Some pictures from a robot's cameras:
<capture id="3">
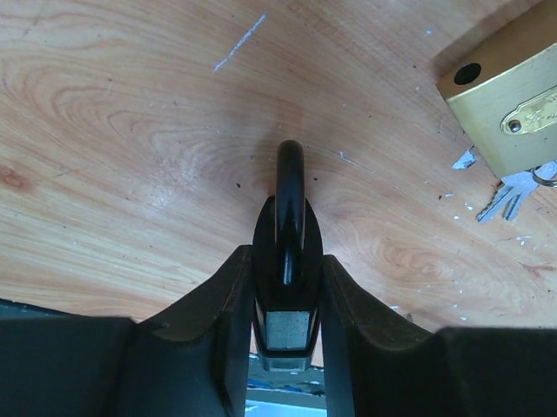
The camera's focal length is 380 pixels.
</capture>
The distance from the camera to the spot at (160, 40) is 10.4 cm.
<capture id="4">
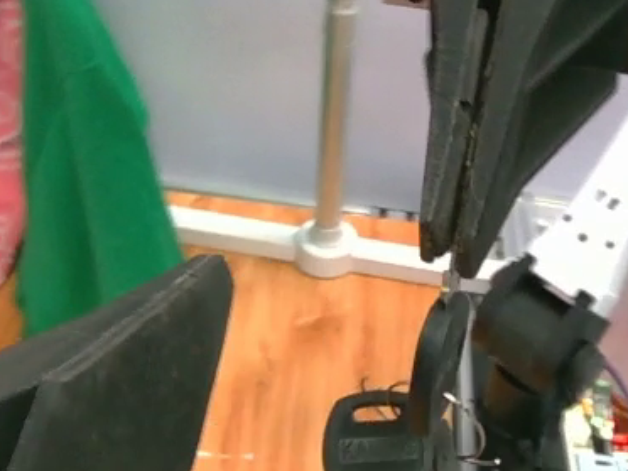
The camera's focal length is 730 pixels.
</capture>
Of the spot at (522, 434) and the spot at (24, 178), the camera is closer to the spot at (24, 178).
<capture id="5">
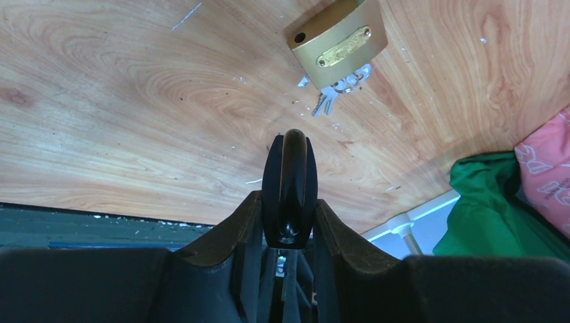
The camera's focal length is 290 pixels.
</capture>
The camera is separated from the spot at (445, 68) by 25.9 cm.
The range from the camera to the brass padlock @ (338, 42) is 17.4 cm.
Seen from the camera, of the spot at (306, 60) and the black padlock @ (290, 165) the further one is the spot at (306, 60).
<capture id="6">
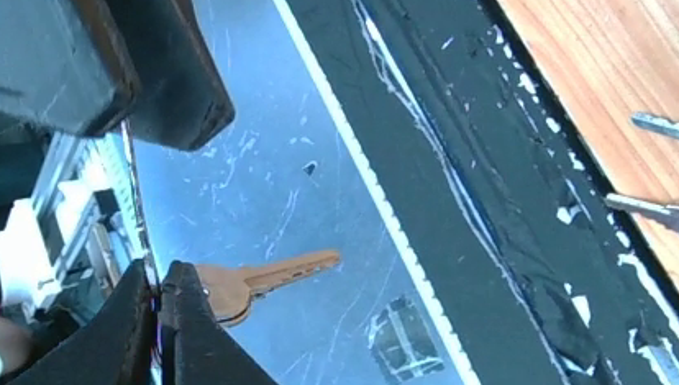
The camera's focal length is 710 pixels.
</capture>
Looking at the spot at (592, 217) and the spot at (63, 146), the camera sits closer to the spot at (592, 217).
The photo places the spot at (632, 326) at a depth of 34.0 cm.
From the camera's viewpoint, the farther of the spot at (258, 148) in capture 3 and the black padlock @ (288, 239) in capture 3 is the spot at (258, 148) in capture 3.
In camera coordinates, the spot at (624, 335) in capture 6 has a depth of 34.5 cm.
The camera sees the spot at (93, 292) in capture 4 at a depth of 47.7 cm.
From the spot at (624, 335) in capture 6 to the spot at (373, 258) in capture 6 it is 15.5 cm.
